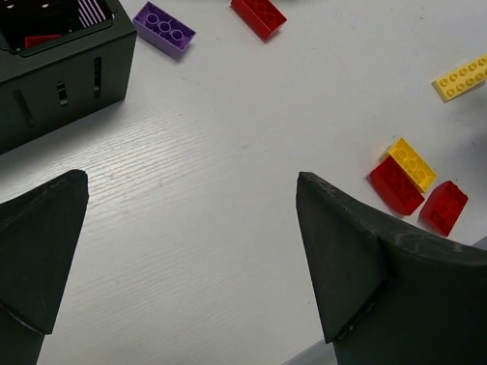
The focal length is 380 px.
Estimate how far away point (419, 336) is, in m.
0.066
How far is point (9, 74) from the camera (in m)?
0.246
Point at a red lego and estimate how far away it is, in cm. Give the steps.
Pixel: (254, 8)
Opposite edges: (246, 23), (268, 0)
Size in the image = sqrt((268 - 246)**2 + (23 - 0)**2) = 32 px
Physical size ~ 4.0 cm
Depth = focal length * physical size / size in the image = 380 * 4.0 / 32 = 47.5 cm
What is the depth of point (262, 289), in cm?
37.6
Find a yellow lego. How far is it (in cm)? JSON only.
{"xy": [486, 66], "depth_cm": 51.8}
